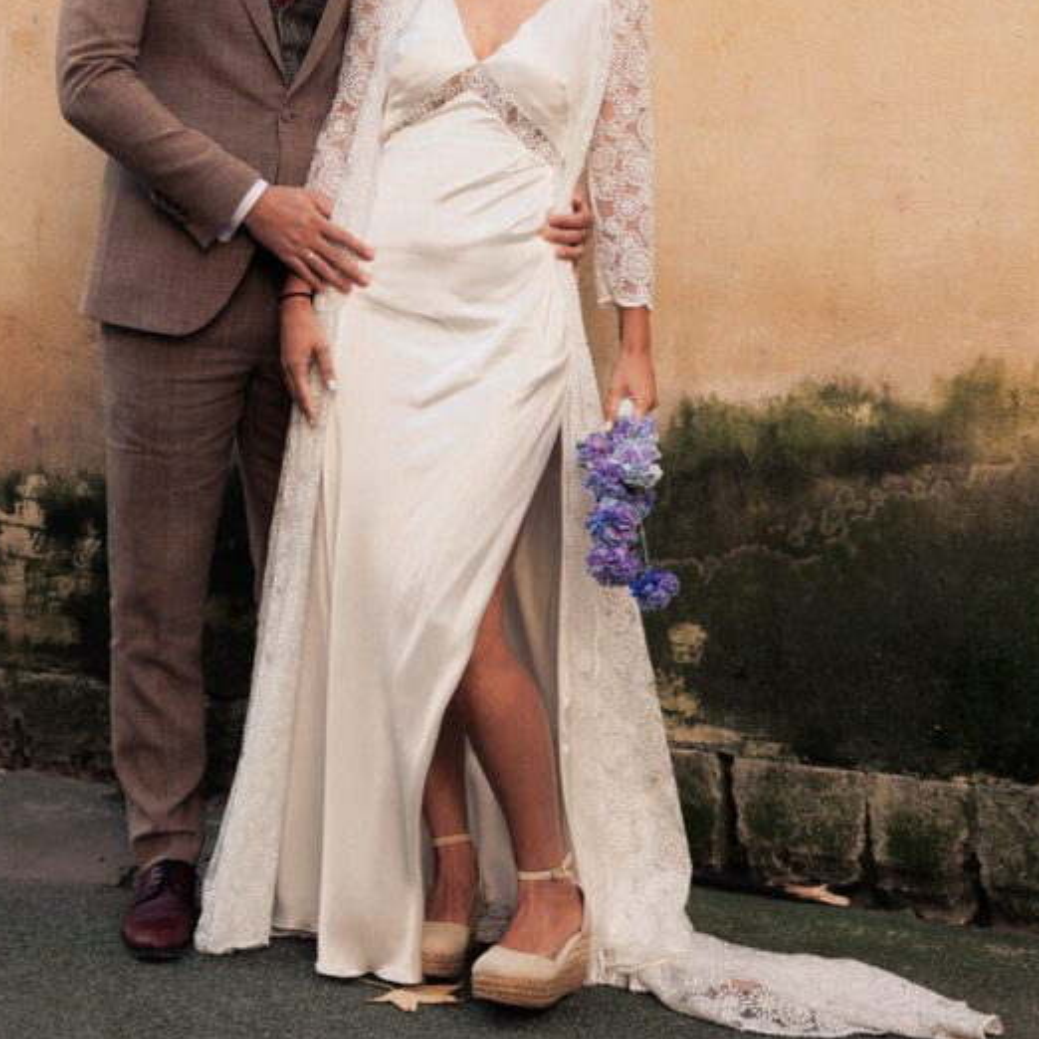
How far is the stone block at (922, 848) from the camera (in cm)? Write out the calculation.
Opposite edges: (924, 779), (924, 918)
Real size ~ 25.8 cm
Size in the image = 918 - 779 = 139 px
Focal length ~ 2080 px
Depth = focal length * real size / size in the image = 2080 * 25.8 / 139 = 386.1 cm
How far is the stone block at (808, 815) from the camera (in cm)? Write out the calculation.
Opposite edges: (735, 822), (867, 822)
Real size ~ 25.1 cm
Size in the image = 867 - 735 = 132 px
Depth = focal length * real size / size in the image = 2080 * 25.1 / 132 = 395.5 cm
